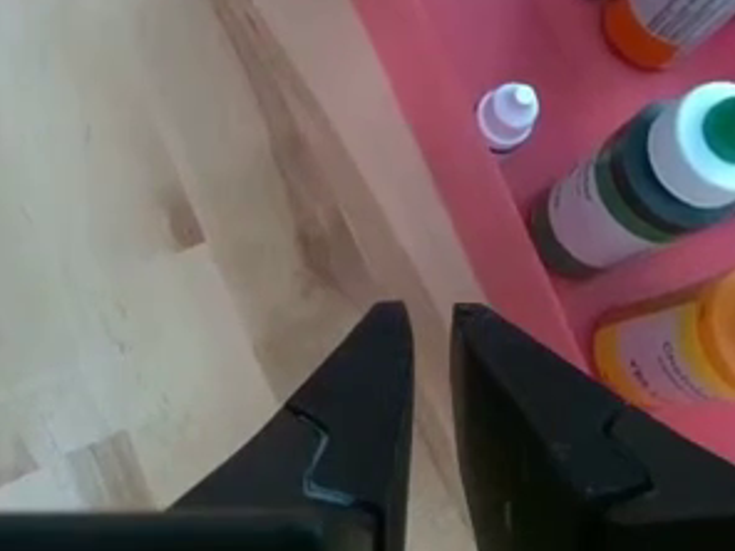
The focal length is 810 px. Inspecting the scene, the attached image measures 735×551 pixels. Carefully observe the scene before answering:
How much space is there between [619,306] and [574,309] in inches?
0.58

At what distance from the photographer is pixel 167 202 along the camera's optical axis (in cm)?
26.1

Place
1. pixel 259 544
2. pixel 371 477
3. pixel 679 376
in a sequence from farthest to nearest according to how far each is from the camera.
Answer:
pixel 679 376, pixel 371 477, pixel 259 544

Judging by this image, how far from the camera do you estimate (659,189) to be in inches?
7.74

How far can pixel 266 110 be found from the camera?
27.1 cm

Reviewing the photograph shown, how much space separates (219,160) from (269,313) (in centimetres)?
5.4

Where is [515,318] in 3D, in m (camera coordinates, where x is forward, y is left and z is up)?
(0.243, -0.044, -0.013)

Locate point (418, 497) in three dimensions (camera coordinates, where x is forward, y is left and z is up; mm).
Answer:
(255, -16, -68)

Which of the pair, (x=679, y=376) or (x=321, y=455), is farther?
(x=679, y=376)

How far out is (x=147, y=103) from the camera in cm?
26.6

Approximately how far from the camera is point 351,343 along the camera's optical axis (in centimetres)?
9.4

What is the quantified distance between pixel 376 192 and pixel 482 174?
0.063 m

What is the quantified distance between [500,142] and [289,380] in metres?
0.099

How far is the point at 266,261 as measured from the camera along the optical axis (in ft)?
0.858

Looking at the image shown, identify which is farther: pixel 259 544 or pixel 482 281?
pixel 482 281

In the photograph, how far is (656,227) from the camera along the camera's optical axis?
0.205 metres

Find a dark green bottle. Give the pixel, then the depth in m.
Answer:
[656,174], 0.193 m

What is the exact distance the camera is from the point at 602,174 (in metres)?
0.213

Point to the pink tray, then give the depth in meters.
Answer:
(433, 90), 0.228 meters
